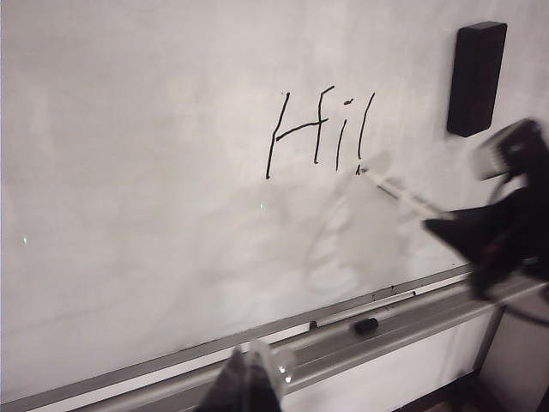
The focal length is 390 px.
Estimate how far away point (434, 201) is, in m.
0.547
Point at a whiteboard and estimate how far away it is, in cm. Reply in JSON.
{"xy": [151, 240], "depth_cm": 36.8}
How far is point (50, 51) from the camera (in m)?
0.268
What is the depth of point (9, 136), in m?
0.279
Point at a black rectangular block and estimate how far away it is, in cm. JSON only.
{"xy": [479, 43], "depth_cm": 42.1}
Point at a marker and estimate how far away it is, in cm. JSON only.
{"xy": [389, 184], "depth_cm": 47.4}
